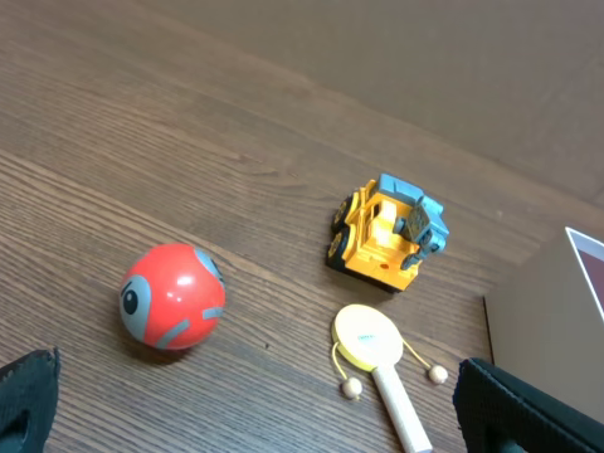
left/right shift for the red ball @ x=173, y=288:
Left: 4.4 cm
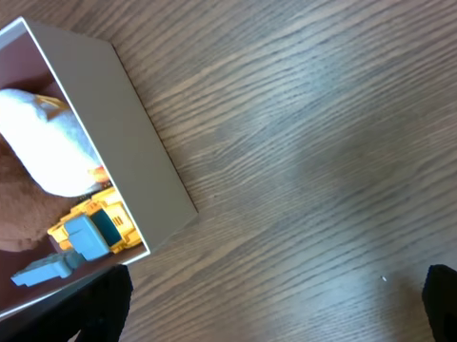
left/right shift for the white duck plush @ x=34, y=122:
Left: 20.1 cm
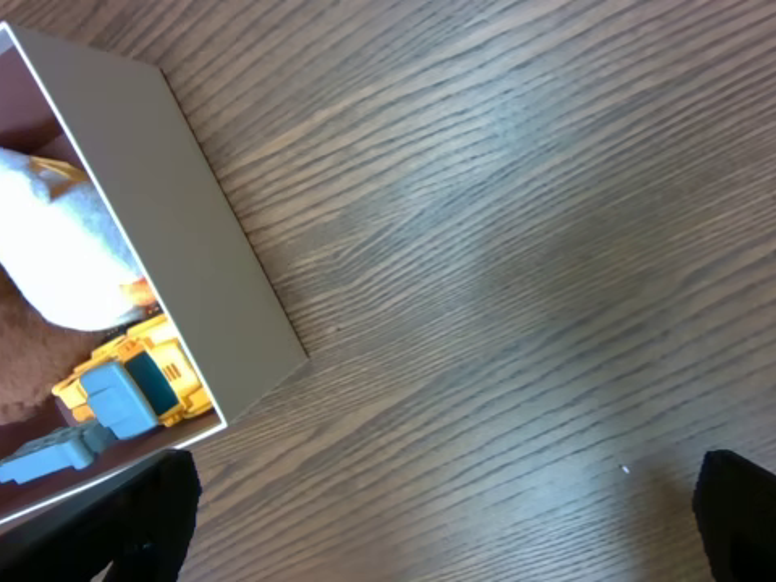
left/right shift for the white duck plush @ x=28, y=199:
Left: 20.2 cm
